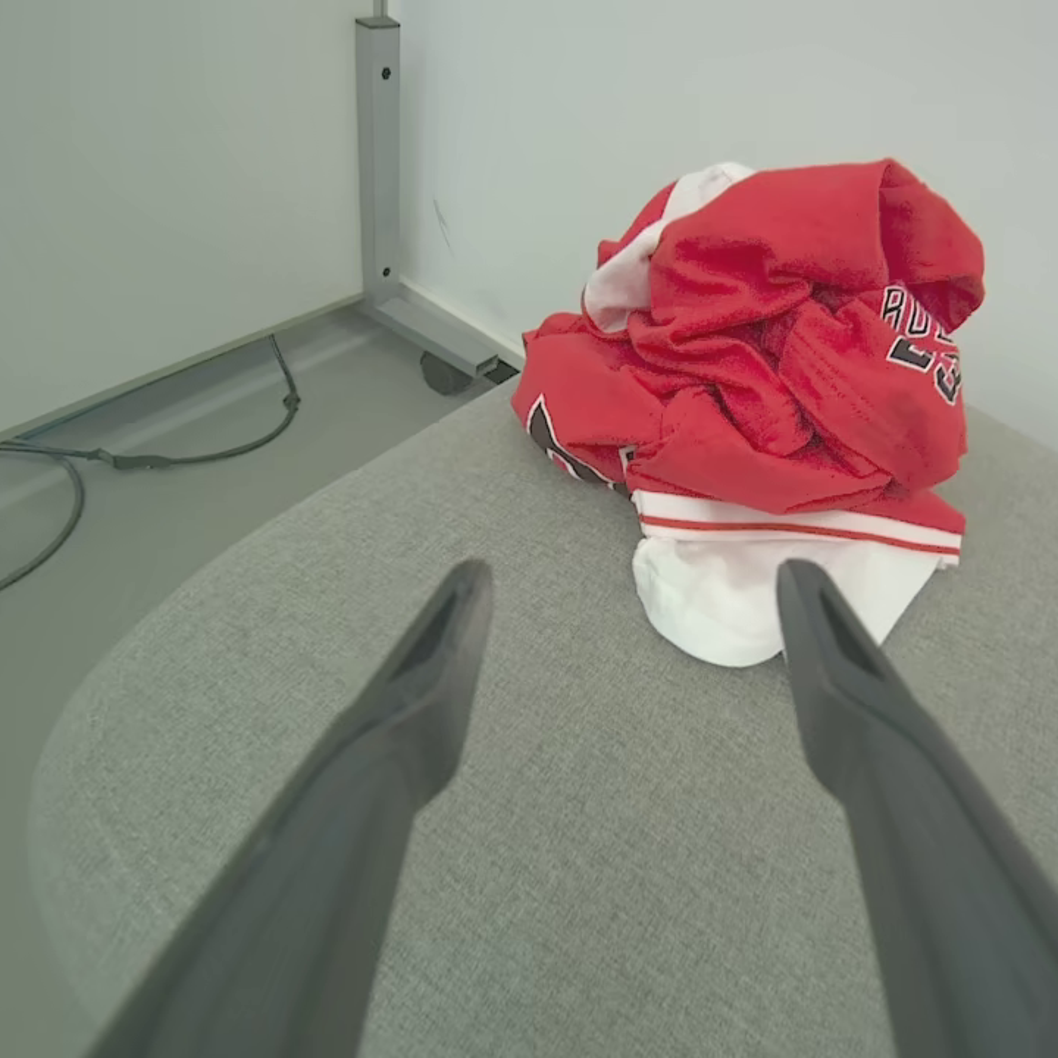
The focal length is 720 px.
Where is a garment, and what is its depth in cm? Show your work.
Position in the image: (741, 387)
Endpoints: (747, 169), (747, 663)
Apparent span = 663 − 169 = 494 px
Physical span ≈ 18.8 cm
Depth = focal length × physical span / apparent span = 720 × 18.8 / 494 = 27.4 cm
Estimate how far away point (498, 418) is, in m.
0.352
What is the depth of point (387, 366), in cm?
90.8
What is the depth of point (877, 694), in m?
0.076
